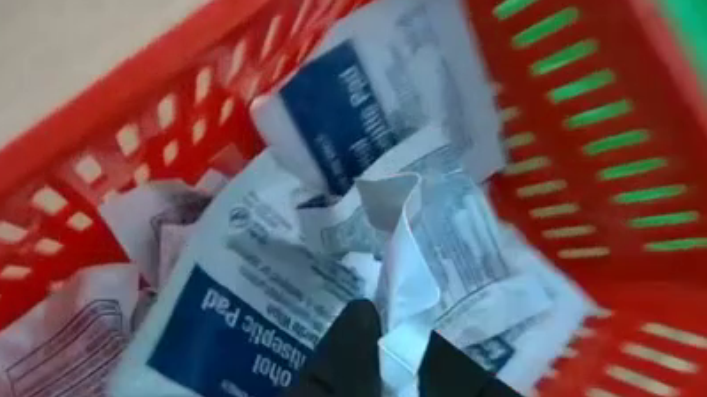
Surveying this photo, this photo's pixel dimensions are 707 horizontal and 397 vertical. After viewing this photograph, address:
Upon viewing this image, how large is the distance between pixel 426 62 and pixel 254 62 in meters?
0.042

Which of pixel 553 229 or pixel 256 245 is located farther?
pixel 553 229

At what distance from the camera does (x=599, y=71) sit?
11.6 centimetres

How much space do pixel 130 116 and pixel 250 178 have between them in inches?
1.26

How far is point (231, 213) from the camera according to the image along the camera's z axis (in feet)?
0.339

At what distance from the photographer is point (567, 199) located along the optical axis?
0.461 feet

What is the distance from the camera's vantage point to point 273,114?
11.1cm

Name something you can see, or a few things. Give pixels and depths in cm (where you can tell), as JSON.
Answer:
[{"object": "crumpled white packet", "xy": [404, 270]}, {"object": "red bin", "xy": [649, 286], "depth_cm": 13.9}]

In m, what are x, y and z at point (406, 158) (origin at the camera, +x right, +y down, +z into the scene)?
(0.011, -0.008, 0.121)

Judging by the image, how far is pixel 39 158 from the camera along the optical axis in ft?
0.227

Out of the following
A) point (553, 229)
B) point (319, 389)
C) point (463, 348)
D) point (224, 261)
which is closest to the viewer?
point (319, 389)

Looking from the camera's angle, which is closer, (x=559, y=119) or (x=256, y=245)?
(x=256, y=245)

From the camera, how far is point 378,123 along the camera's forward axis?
0.120 meters

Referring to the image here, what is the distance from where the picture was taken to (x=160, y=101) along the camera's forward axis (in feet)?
0.270

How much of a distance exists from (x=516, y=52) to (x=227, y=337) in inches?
3.25

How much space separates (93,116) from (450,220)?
77 millimetres

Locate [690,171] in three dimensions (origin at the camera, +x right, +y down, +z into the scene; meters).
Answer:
(0.067, -0.005, 0.116)

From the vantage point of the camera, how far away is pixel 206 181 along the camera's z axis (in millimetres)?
111
